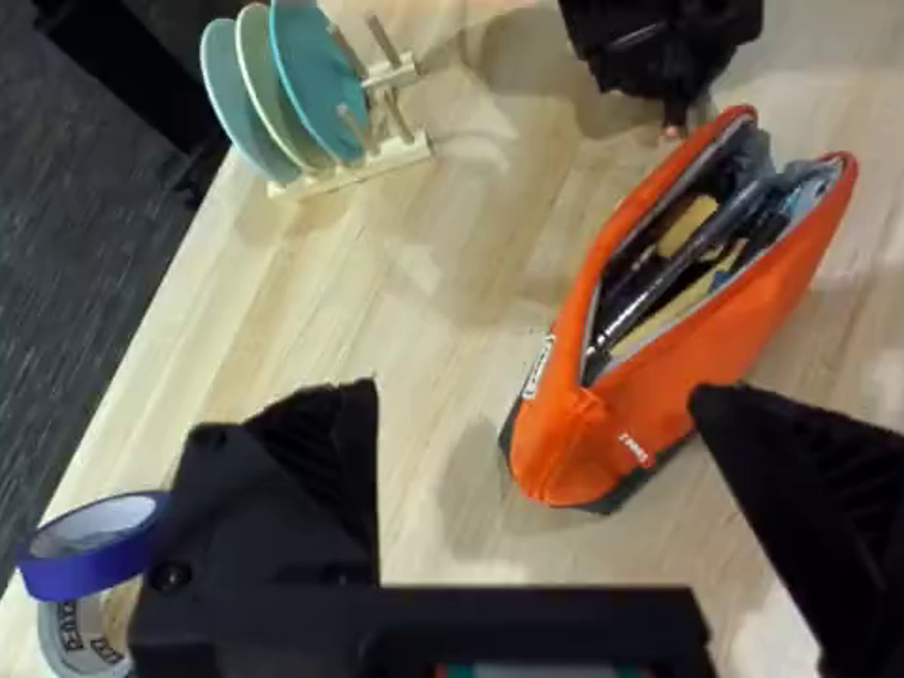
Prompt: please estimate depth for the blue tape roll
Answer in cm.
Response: roughly 40.1 centimeters

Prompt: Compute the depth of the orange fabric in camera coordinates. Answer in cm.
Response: roughly 32.7 centimeters

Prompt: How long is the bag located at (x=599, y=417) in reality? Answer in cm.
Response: roughly 22.3 centimeters

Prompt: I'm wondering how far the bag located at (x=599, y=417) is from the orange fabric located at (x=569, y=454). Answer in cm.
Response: roughly 2.7 centimeters

